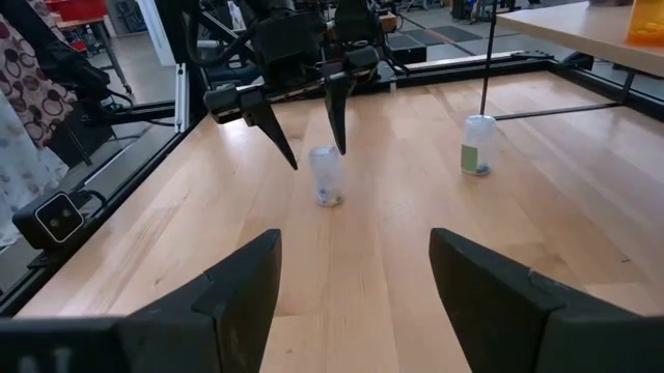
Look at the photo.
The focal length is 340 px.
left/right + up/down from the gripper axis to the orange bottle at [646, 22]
0.209 m to the right, 0.081 m up
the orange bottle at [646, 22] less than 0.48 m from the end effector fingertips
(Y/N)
Y
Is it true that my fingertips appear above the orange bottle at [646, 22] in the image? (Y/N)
N
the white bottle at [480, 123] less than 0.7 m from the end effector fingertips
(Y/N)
Y
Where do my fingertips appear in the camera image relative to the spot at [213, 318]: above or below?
above
